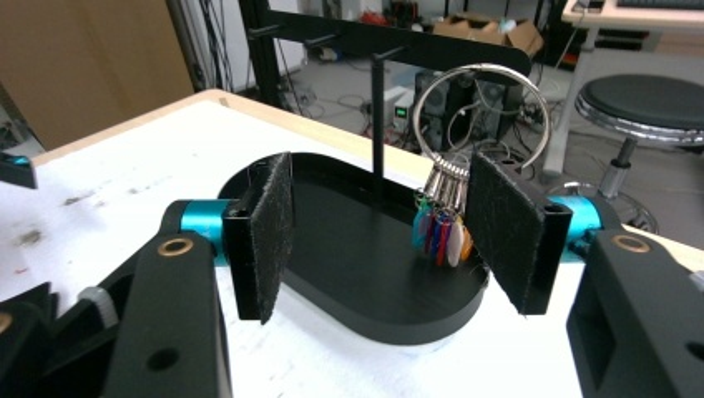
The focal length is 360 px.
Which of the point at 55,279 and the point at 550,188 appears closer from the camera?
the point at 55,279

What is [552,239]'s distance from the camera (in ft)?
0.241

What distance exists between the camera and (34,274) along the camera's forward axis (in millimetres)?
356

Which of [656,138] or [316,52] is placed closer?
[656,138]

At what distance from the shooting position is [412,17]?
9.619ft

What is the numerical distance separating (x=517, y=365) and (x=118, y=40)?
1.970 metres

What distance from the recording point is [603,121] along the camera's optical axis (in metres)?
0.841

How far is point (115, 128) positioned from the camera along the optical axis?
0.650 metres

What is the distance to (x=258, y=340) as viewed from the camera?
28.5 centimetres

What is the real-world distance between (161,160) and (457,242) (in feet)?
1.409

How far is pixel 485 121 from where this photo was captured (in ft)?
5.339

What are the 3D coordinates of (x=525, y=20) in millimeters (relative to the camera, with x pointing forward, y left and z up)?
(2238, -1084, 1112)

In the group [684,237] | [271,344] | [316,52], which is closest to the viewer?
[271,344]

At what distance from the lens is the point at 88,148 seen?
1.821ft

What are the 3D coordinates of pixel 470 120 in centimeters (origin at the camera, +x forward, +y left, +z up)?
(168.5, -55.6, 36.6)

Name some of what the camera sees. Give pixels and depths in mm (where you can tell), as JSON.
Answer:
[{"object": "ring", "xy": [482, 106]}, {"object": "tray", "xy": [349, 249], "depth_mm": 356}]

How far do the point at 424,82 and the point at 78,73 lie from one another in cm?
149.7

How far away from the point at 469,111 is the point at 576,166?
1.674 feet
